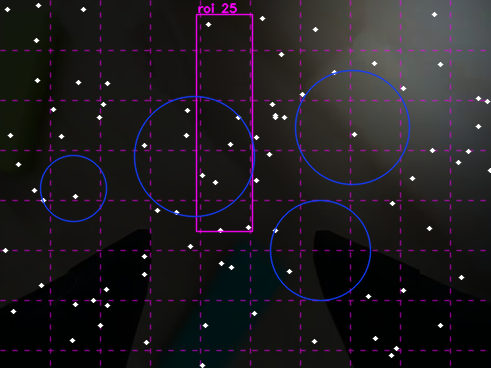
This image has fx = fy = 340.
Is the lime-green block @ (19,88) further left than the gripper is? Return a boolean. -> true
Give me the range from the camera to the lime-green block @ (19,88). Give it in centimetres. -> 15.2 cm
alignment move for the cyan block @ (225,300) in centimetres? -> 0.1 cm left / 4.3 cm down
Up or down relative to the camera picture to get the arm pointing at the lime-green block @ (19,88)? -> up
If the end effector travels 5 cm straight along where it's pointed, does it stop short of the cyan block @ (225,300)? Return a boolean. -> false
